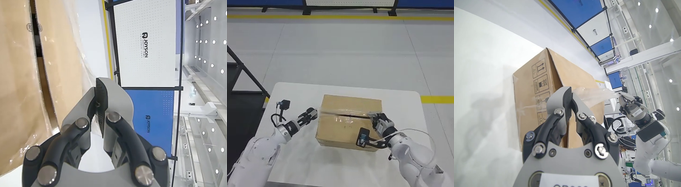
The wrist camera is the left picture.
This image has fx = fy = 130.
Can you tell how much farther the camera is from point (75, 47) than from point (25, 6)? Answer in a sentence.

Point (75, 47) sits deeper in the scene than point (25, 6), by 0.4 feet.

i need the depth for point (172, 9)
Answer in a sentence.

The depth of point (172, 9) is 4.7 feet.

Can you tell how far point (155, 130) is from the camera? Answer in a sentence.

The camera is separated from point (155, 130) by 8.8 feet.

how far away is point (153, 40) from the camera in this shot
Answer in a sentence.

In this image, the depth of point (153, 40) is roughly 5.6 feet.

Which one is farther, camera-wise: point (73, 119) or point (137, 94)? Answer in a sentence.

Of point (73, 119) and point (137, 94), the more distant from the viewpoint is point (137, 94).

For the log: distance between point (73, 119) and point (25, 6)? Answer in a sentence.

The 3D distance between point (73, 119) and point (25, 6) comes to 0.5 feet.

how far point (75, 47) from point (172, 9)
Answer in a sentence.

The segment joining point (75, 47) and point (172, 9) has a length of 5.5 feet.

